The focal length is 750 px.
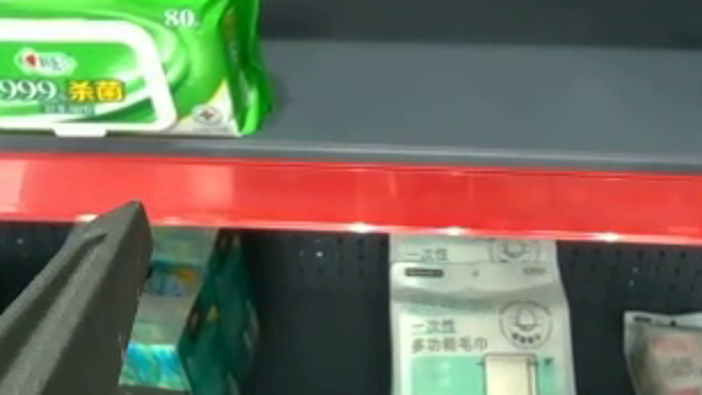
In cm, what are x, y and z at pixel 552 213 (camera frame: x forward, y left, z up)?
(41.3, -11.2, -0.9)

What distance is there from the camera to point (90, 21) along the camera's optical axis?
15.00 inches

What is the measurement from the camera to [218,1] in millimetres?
373

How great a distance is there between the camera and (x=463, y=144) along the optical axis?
1.381 feet

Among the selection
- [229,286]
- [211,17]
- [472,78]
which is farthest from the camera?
[229,286]

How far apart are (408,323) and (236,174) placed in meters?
0.33

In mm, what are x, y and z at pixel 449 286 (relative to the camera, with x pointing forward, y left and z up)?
(736, -97, -89)

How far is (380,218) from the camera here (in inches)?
16.73

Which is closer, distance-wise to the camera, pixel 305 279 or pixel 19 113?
pixel 19 113

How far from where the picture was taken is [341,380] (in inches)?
31.34

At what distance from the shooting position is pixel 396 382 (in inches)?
27.18

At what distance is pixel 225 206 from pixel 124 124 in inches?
2.78

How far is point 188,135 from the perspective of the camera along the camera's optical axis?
441 mm

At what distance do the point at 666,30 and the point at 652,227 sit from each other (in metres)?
0.20

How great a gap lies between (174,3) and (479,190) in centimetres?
18.3

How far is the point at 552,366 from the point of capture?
0.69 m

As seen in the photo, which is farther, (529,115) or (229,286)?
(229,286)

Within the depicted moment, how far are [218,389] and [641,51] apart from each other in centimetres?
47.2

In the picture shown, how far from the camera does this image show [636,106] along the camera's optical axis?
45.7 cm

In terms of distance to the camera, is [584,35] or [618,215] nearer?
[618,215]

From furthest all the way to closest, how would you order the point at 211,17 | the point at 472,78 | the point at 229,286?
the point at 229,286 → the point at 472,78 → the point at 211,17

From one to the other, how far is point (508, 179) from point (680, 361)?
0.47 metres

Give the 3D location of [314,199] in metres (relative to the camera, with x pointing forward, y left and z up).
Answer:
(0.426, 0.021, -0.002)
